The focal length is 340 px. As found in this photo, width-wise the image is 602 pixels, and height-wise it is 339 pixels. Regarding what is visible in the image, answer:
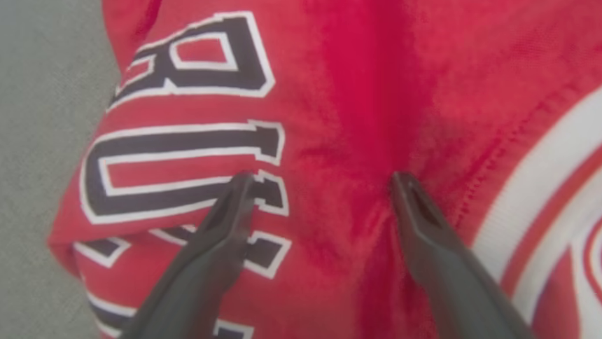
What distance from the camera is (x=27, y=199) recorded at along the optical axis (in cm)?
16.0

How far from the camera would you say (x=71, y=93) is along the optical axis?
0.548 ft

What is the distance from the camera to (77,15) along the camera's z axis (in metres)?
0.175

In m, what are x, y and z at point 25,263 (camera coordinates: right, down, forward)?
(-0.119, 0.041, 0.155)

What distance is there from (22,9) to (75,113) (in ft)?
0.231

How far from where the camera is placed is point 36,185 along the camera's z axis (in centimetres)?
16.0

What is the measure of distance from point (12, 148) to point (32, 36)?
0.191 ft

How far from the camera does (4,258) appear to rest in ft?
0.512

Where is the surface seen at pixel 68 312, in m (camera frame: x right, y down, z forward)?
(-0.097, 0.060, 0.150)

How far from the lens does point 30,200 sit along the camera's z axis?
15.9 cm

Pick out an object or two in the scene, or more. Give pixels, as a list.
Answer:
- garment (442, 30)

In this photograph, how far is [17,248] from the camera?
6.15 inches

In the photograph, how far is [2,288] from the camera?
0.154 metres
